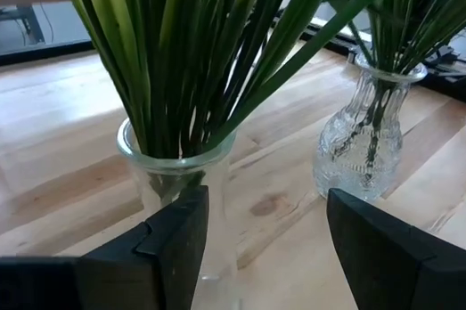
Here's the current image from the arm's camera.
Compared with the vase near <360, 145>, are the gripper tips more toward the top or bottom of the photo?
Bottom.
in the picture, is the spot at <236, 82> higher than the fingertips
Yes.
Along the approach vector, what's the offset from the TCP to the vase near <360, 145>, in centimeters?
13.4 centimeters.
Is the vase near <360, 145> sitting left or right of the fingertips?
Right.
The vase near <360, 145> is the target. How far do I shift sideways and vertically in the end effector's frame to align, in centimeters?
8.6 centimeters to the right / 2.2 centimeters down.
